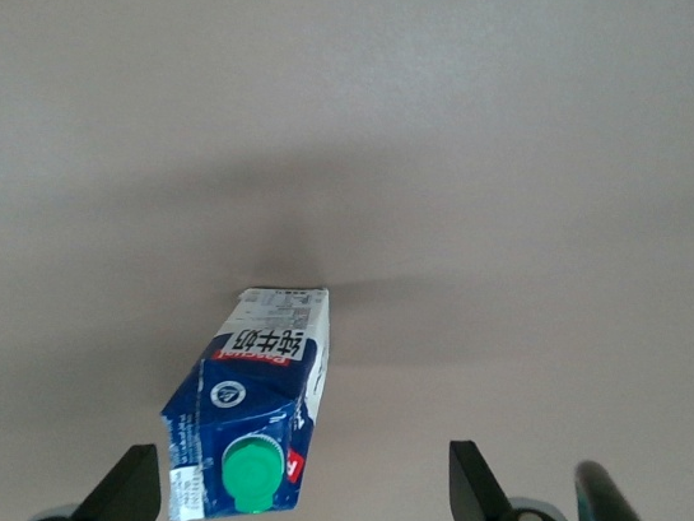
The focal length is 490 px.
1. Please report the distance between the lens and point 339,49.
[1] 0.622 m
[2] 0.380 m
2
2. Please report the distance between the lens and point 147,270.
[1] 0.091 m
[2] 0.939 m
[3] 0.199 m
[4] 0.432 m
4
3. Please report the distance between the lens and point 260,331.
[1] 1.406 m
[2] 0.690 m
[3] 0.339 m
3
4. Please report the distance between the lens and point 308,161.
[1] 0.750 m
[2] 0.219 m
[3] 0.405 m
3
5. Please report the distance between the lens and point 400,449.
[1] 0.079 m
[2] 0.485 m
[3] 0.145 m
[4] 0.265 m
2
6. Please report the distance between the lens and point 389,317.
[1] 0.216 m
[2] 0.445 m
2
